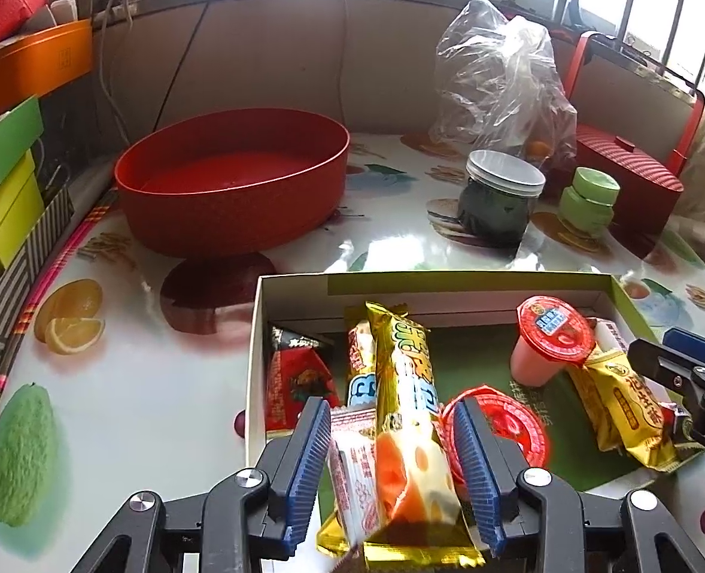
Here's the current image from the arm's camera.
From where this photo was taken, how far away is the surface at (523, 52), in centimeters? 29.7 centimeters
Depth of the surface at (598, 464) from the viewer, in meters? 0.151 meters
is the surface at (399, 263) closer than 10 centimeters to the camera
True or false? False
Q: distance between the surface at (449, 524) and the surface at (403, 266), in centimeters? 19.4 centimeters
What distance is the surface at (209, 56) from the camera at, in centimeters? 39.7 centimeters
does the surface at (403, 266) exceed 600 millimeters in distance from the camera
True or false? False
